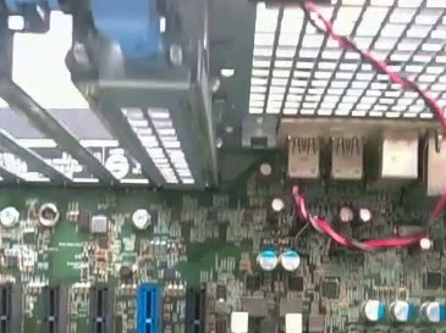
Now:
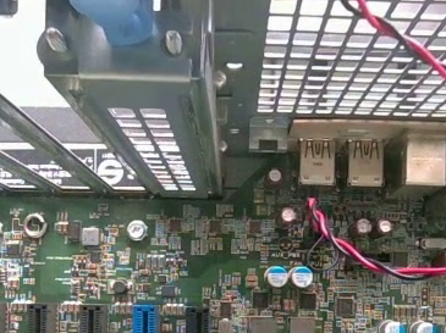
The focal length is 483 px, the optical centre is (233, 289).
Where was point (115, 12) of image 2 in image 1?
[131, 32]
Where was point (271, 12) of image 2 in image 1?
[257, 30]
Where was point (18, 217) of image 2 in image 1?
[34, 207]
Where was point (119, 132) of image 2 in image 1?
[129, 130]
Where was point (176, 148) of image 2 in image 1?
[177, 144]
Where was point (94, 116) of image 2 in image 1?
[110, 116]
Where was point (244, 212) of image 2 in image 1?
[239, 203]
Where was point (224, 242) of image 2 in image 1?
[220, 229]
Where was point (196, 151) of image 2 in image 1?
[195, 147]
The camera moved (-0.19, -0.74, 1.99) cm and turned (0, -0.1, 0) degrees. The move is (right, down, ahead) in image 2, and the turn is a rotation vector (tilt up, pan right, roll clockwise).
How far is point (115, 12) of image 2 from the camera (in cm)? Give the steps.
In image 1: (131, 32)
Lens distortion: small
Without the rotation = (131, 32) rotated by (0, 0.1, 0) degrees = (132, 32)
Parallax in y = 32 − 12 = 20 px
Pixels from centre = 32 − 289 = -257 px
Depth = (focal length × move down − pixels from centre × move ahead) / parallax = (483 × (-0.74) − (-257) × 1.99) / 20 = (-357.42 − (-511.43)) / 20 = 154.01 / 20 = 7.7 cm
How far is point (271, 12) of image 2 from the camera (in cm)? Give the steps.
In image 1: (257, 30)
Lens distortion: small
Without the rotation = (257, 30) rotated by (0, 0.1, 0) degrees = (258, 30)
Parallax in y = 30 − 12 = 18 px
Pixels from centre = 30 − 289 = -259 px
Depth = (focal length × move down − pixels from centre × move ahead) / parallax = (483 × (-0.74) − (-259) × 1.99) / 18 = (-357.42 − (-515.41)) / 18 = 157.99 / 18 = 8.8 cm
